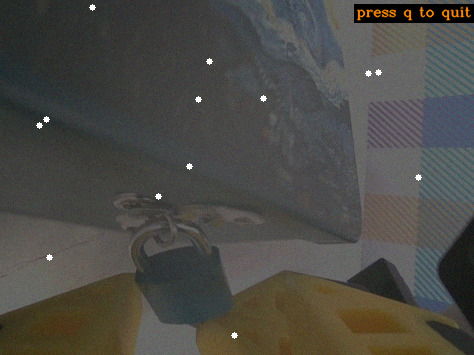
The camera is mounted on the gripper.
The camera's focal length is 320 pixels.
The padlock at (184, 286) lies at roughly 8.5 cm from the camera.
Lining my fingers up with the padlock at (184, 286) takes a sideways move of 0.8 cm left.
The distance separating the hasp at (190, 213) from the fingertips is 3.1 cm.
